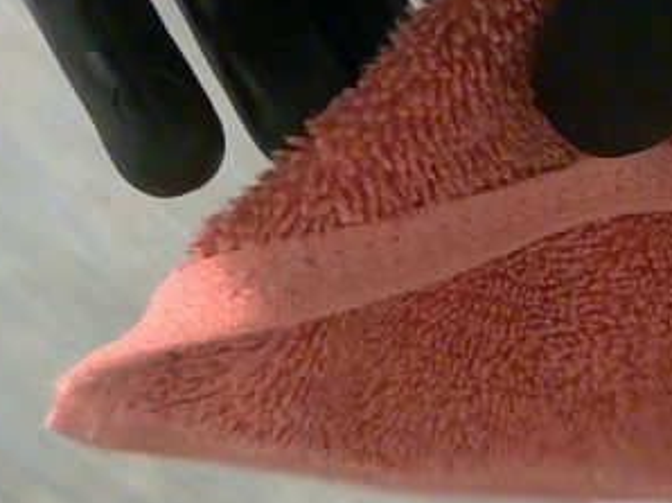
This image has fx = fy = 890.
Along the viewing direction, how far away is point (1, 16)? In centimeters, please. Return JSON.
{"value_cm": 47.4}

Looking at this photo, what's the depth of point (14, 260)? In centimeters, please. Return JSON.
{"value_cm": 46.0}

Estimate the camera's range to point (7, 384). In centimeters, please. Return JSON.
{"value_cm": 45.2}

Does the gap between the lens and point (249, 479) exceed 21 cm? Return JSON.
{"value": true}

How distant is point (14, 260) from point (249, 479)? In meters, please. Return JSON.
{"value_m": 0.162}

